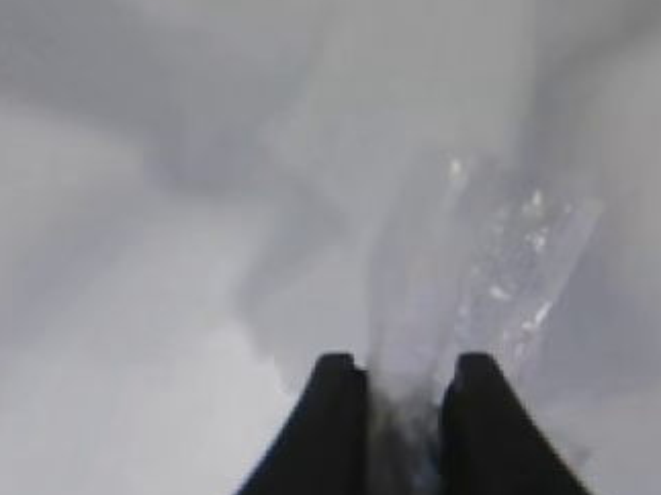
What depth does the camera see the spot at (x=72, y=209) at? Round it. Tell me briefly.
Answer:
Looks like 17 centimetres.
what's the real distance the spot at (x=453, y=230) to the spot at (x=479, y=275)
Round it. Tell me briefly.
Answer:
Best guess: 1 centimetre.
Estimate how far from the lens the spot at (x=383, y=266) is. Round it. Tell me briefly.
Answer:
Roughly 18 centimetres.
The spot at (x=479, y=275) is how far from the camera? Round it. Tell me briefly.
Answer:
Roughly 18 centimetres from the viewpoint.
Find the distance between the spot at (x=453, y=230) and the camera. Round it. Tell me briefly.
Answer:
17 centimetres, roughly.
For this image, determine the depth of the spot at (x=60, y=334). Round it. Tell me briefly.
Answer:
Approximately 18 centimetres.
